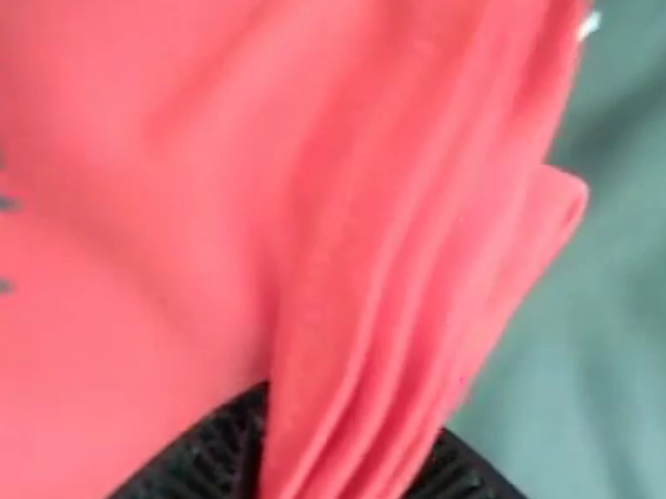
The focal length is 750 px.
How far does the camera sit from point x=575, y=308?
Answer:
16.0 centimeters
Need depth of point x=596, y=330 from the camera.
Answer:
16.1 centimeters
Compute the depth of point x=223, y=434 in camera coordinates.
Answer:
11.2 centimeters
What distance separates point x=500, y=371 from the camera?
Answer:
16.0 centimeters
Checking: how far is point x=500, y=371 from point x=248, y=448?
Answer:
6.9 centimeters
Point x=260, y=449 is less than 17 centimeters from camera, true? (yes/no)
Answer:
yes
